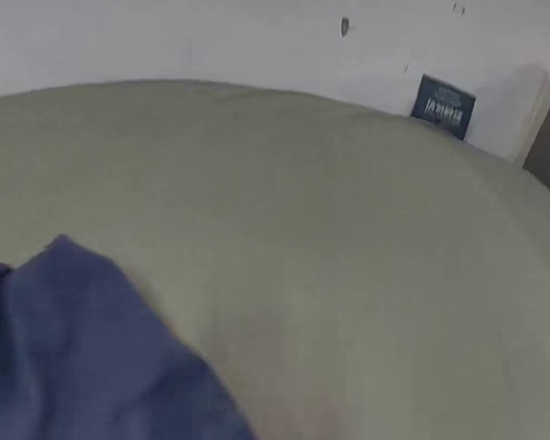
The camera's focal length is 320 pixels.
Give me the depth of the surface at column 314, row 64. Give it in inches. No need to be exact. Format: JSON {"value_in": 29}
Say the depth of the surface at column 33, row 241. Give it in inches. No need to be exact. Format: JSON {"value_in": 9}
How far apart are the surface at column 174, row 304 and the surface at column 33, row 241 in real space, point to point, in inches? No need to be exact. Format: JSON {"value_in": 6}
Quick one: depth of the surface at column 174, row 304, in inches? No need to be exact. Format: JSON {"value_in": 8}
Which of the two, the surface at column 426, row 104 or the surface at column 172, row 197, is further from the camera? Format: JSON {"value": "surface at column 426, row 104"}
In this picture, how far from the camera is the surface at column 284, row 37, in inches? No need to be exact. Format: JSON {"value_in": 27}
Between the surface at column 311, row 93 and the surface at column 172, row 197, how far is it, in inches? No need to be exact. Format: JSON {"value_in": 21}
